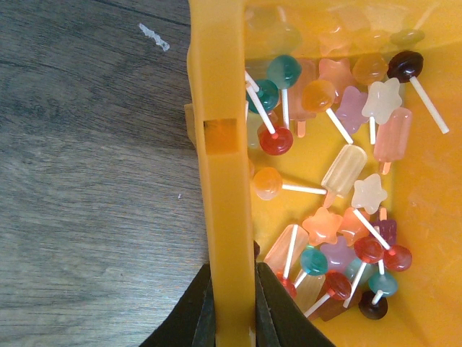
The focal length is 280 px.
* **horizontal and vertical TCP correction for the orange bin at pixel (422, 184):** 91mm to the right, then 10mm up
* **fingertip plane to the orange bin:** 50mm
